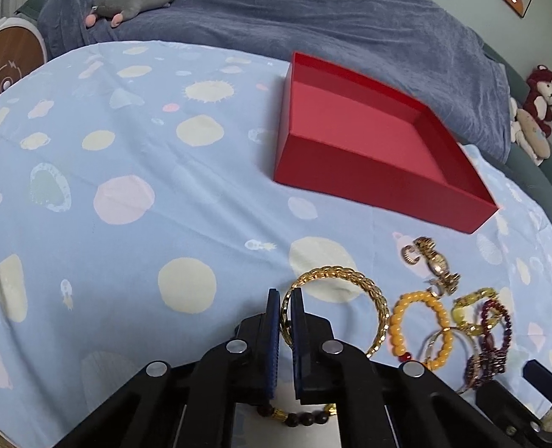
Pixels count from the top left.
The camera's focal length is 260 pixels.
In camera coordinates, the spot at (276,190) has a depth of 0.203 meters.
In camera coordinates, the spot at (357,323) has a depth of 0.150 meters.
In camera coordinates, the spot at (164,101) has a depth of 0.250 meters.
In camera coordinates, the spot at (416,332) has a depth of 0.154 meters.
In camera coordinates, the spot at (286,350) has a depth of 0.132 meters.
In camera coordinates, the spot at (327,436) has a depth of 0.103 meters.
